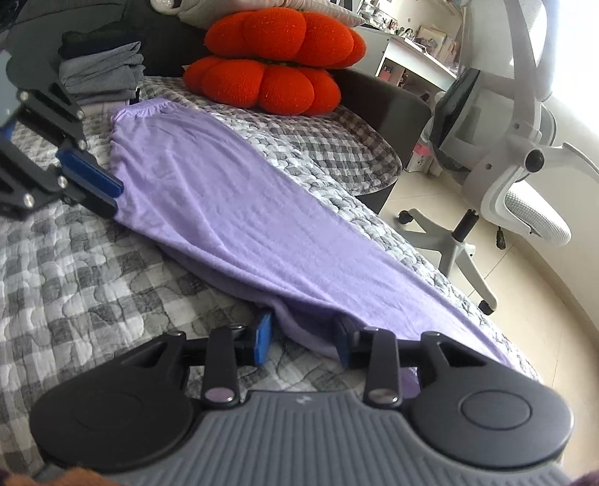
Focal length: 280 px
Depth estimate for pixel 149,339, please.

13.3 centimetres.

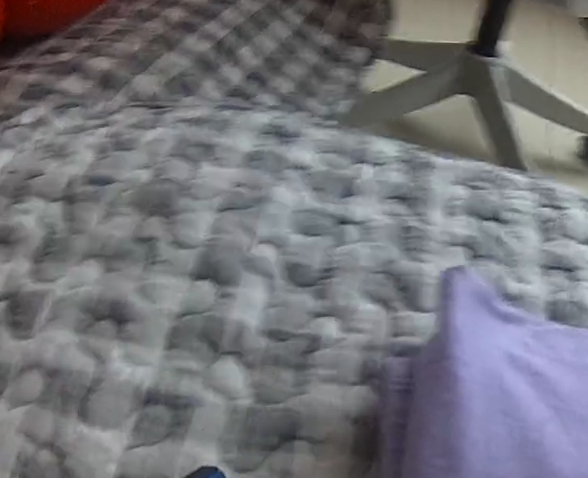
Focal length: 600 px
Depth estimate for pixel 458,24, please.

141.8 centimetres.

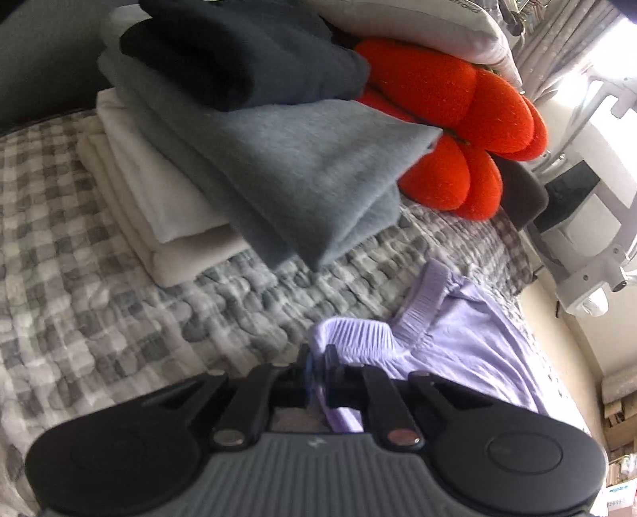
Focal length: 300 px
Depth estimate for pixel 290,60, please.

12.5 centimetres.

